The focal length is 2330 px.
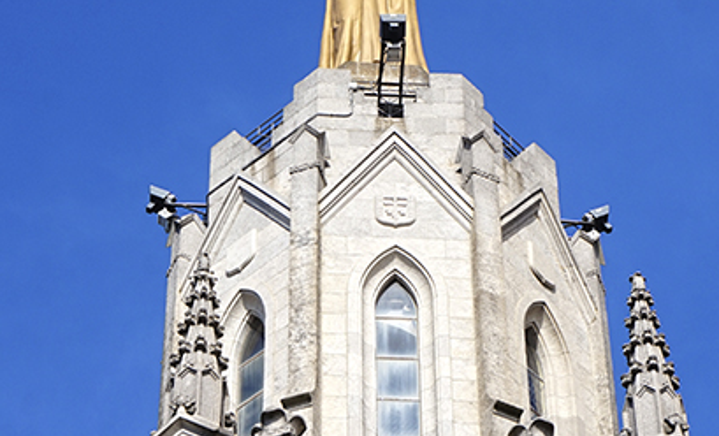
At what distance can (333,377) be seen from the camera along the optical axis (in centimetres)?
2756

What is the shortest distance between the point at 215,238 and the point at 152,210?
1.80 metres

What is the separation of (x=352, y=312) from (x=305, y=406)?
5.89ft

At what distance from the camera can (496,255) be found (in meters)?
29.1

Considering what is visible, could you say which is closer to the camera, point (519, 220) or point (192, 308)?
point (192, 308)

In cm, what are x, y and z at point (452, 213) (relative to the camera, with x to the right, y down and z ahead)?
(118, -6, 2959)

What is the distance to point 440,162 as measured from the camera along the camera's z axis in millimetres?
30439

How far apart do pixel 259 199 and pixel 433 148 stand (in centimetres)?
244

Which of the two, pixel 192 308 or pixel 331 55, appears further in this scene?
pixel 331 55

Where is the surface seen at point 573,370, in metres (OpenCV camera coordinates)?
(2.71, 1.92, 29.49)

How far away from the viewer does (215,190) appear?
3129 centimetres

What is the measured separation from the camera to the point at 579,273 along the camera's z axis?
102ft

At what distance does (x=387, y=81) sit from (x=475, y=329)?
15.6 ft

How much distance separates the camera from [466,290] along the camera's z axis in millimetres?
28763

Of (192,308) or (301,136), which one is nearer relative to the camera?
(192,308)

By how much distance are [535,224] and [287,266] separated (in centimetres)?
362

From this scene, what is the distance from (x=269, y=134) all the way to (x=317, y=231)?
9.94 ft

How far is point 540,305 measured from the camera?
29.8 m

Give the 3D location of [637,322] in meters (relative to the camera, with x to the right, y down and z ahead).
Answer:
(2.91, 1.10, 24.45)

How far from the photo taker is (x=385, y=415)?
1081 inches

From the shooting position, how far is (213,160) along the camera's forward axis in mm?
31826
